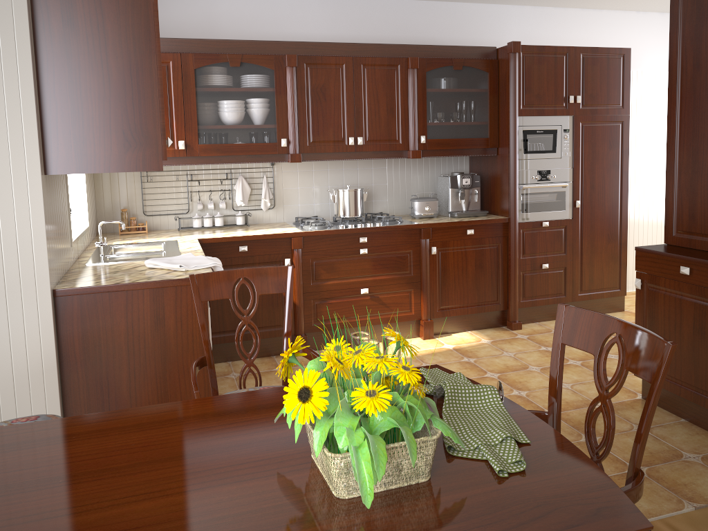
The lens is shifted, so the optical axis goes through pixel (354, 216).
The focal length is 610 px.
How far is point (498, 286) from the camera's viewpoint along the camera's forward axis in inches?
174

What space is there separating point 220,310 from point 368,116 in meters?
1.60

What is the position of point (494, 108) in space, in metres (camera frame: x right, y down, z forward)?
(1.01, -0.78, 4.41)

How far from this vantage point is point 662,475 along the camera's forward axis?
2.42 meters

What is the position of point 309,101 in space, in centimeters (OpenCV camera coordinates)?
(-29, -76, 401)

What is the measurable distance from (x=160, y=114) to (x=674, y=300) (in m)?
2.44

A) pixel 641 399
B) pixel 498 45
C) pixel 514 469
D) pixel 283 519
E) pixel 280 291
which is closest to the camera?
pixel 283 519

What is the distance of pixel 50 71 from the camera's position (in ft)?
7.62

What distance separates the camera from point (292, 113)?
3.95 meters

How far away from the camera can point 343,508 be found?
96cm

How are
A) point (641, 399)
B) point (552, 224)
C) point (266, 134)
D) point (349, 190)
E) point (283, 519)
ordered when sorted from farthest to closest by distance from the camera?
point (552, 224)
point (349, 190)
point (266, 134)
point (641, 399)
point (283, 519)

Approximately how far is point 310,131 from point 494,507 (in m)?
3.28

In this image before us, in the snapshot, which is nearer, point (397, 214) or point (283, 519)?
point (283, 519)

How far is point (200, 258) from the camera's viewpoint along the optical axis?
2863 millimetres

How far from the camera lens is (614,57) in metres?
4.55

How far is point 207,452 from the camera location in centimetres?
115

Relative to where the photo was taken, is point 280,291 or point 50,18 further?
point 50,18

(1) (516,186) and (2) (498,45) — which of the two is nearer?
(1) (516,186)

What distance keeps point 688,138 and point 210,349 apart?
242 cm

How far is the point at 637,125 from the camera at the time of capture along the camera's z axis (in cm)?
536

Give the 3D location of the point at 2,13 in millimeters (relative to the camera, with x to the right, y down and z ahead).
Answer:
(-1237, -715, 2151)

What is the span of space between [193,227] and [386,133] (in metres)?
1.47

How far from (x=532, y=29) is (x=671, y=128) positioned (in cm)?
224
